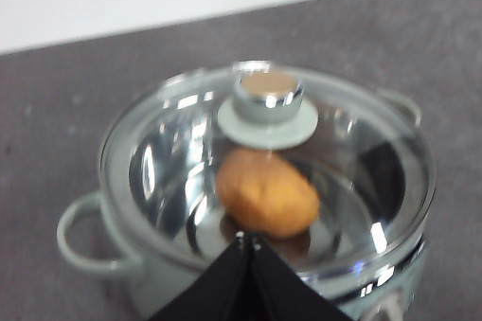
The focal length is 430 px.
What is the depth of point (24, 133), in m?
0.56
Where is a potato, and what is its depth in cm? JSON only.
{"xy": [267, 191], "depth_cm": 34.0}
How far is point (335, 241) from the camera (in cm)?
38.1
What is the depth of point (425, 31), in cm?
76.0
